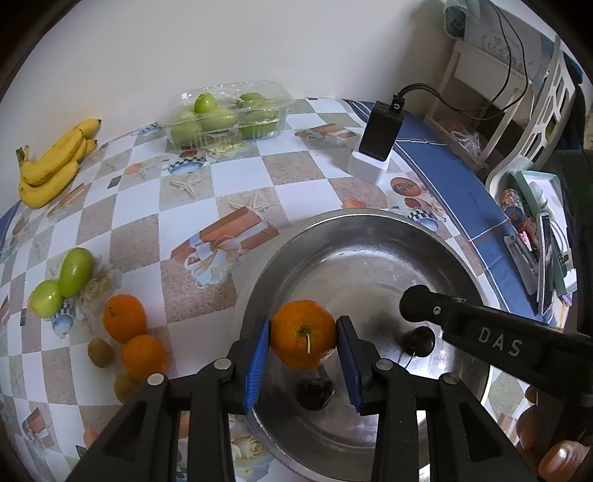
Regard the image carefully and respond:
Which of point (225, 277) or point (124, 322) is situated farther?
point (225, 277)

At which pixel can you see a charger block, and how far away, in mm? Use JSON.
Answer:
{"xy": [380, 130], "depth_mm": 213}

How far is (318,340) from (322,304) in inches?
3.07

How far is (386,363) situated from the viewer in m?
0.076

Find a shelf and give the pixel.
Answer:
[478, 100]

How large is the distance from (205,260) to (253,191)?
3.63 inches

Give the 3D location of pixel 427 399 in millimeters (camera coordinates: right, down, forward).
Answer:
(45, 49, 61)

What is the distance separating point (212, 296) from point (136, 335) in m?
0.073

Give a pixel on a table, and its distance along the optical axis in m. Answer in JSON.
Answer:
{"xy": [237, 193], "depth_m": 0.230}

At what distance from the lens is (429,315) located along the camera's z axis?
0.126m

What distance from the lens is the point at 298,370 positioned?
0.508ft

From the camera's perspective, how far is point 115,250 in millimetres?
179

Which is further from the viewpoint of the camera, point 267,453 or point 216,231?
point 216,231

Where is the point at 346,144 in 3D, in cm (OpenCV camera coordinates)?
(6.9, -17.5, 30.5)

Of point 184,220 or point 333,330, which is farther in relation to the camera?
point 184,220

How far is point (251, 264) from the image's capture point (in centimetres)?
19.4

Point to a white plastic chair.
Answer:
[534,122]

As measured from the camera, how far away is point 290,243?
0.173 m

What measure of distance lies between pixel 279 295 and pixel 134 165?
28.4 cm

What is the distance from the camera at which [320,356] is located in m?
0.107

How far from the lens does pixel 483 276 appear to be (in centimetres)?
22.0
